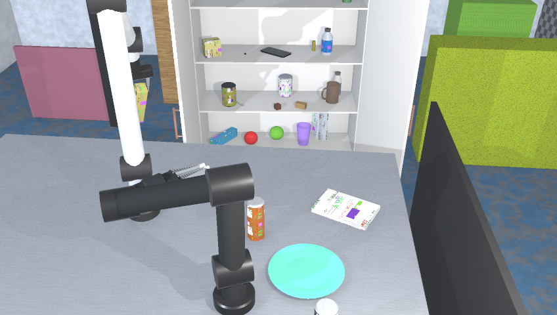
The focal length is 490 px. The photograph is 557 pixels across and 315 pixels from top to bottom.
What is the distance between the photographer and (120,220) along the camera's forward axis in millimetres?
1542

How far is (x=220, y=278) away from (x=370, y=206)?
62.5 centimetres

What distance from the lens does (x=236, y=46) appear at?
2.532m

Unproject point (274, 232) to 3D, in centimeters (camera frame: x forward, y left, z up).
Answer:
(149.8, 1.1, -22.9)

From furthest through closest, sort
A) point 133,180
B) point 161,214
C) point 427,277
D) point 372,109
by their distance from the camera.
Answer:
point 372,109
point 427,277
point 161,214
point 133,180

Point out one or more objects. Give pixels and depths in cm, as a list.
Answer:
- box (140, 99): 177.1 cm
- plate (306, 271): 135.4 cm
- book (346, 209): 157.5 cm
- can (255, 219): 141.3 cm

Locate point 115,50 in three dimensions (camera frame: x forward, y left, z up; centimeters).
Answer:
(126.5, 42.1, 27.7)

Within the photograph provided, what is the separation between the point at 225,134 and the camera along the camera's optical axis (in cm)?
270.8

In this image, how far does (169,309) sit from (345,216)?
1.980 ft

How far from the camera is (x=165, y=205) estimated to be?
3.723 ft

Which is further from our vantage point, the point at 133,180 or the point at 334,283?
the point at 133,180

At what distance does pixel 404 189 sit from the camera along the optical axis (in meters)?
2.823

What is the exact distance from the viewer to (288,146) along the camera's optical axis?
2698mm

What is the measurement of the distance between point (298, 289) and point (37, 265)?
0.732m

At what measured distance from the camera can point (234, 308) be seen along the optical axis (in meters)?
1.206

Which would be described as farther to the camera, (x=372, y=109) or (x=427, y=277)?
(x=372, y=109)

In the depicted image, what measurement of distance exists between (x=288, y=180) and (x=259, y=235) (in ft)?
1.103

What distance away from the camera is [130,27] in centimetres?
140.8
